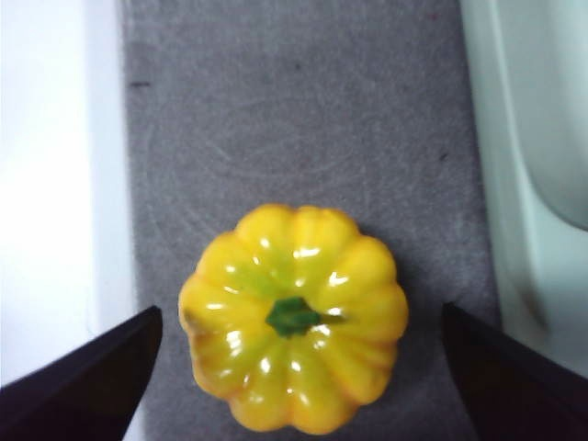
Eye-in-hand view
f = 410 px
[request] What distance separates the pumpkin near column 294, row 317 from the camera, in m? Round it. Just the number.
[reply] 0.13
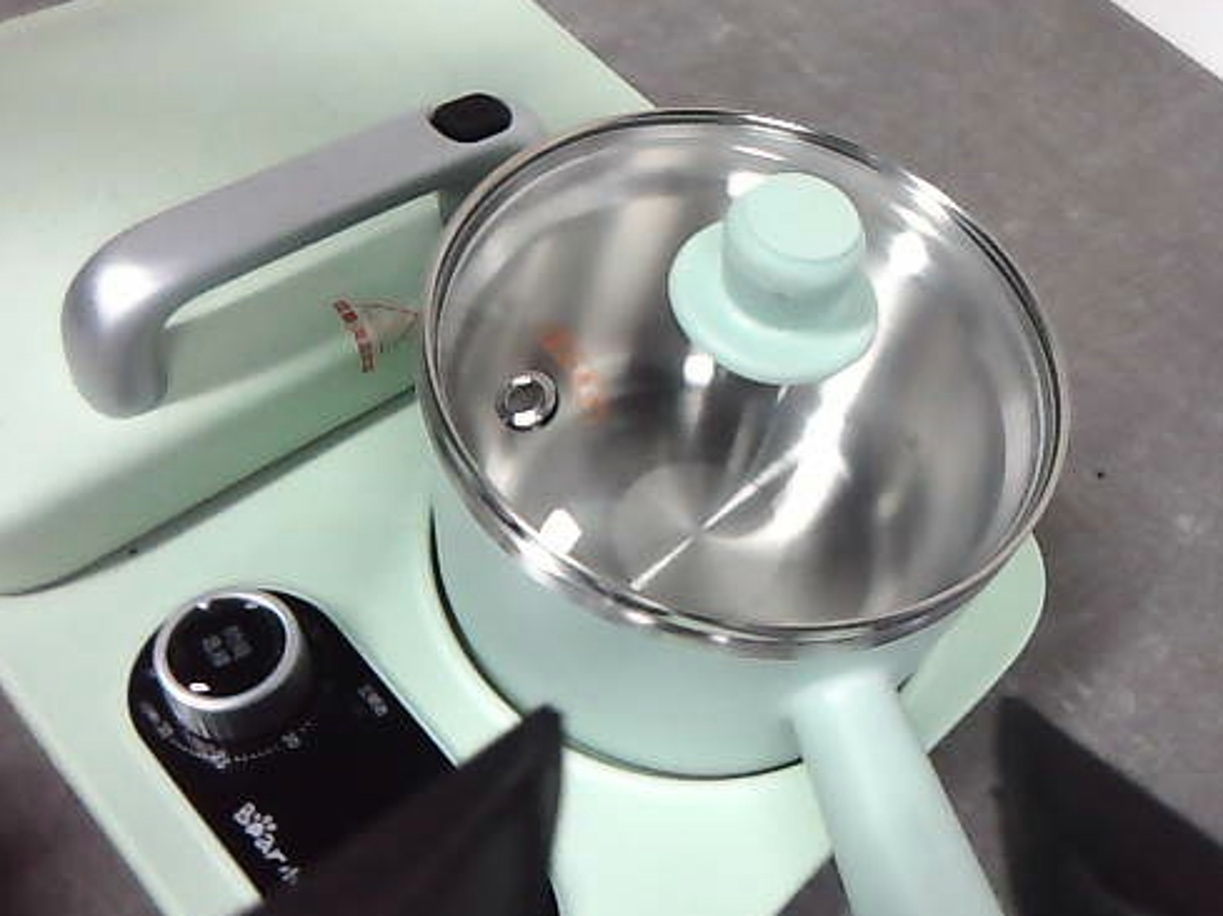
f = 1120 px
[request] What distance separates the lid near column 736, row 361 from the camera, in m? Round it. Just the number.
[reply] 0.25
